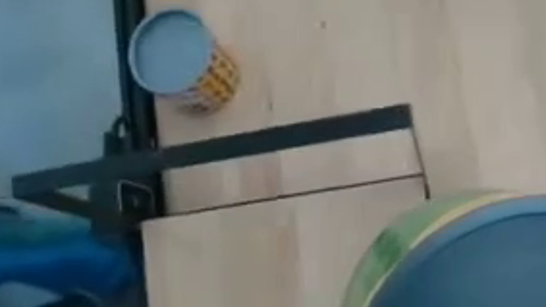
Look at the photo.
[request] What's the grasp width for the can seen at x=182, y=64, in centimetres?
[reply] roughly 5.9cm
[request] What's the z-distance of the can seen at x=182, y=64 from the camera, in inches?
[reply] 17.2in.
